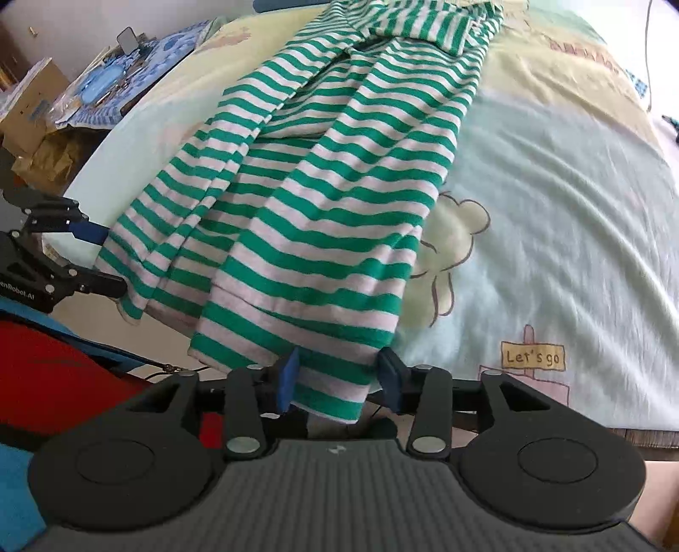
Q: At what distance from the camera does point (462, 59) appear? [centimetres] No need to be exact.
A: 25 cm
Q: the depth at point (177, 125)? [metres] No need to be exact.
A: 0.35 m
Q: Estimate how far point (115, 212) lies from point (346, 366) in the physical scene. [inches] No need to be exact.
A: 13 in
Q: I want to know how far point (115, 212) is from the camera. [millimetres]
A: 302 mm
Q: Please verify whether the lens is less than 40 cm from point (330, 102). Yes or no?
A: Yes
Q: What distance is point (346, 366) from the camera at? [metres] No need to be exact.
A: 0.16 m
